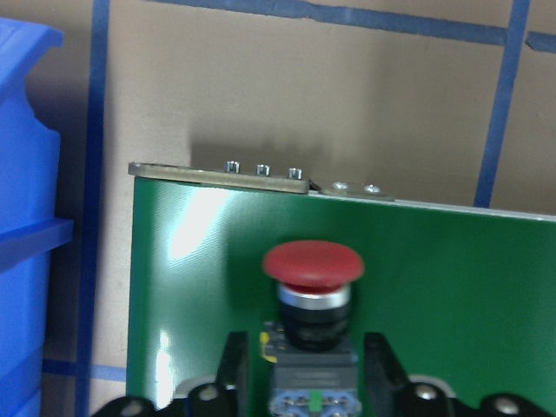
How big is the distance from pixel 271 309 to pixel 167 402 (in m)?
0.070

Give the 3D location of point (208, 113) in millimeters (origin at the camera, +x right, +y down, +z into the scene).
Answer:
(-43, -58, 243)

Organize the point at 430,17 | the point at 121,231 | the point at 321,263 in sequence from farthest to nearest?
the point at 121,231
the point at 430,17
the point at 321,263

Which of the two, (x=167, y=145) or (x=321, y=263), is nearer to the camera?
(x=321, y=263)

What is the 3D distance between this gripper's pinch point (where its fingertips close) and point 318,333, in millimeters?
16

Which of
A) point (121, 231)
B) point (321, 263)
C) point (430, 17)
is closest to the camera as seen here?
point (321, 263)

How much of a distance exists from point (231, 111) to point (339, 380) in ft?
0.523

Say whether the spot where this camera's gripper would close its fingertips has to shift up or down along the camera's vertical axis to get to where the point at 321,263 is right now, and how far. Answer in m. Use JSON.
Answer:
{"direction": "up", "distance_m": 0.034}

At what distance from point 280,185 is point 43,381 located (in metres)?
0.225

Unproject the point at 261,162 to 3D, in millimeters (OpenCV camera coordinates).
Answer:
(-12, -29, 247)

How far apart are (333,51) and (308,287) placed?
0.142 metres

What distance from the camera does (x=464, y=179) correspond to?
0.811ft

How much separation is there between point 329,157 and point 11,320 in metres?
0.201

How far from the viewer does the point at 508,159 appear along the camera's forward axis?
0.804 ft

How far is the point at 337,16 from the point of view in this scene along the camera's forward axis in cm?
23.4

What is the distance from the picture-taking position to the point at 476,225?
0.183 meters

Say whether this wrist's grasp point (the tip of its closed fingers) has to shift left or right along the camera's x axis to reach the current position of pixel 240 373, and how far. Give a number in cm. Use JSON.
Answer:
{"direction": "left", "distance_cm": 2.5}

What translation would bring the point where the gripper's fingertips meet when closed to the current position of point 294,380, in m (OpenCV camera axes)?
(-0.006, 0.017, 0.015)

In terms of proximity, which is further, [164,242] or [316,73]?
[316,73]

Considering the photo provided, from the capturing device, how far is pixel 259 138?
0.245m

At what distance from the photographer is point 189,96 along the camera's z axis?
0.242m

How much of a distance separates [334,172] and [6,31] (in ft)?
0.595

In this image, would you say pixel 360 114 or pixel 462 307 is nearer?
pixel 462 307

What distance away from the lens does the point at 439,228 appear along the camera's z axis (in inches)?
7.22

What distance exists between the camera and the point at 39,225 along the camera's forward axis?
223 millimetres

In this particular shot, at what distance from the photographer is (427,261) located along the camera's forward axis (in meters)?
0.186

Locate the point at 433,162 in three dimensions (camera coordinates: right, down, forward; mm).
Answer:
(94, -29, 246)
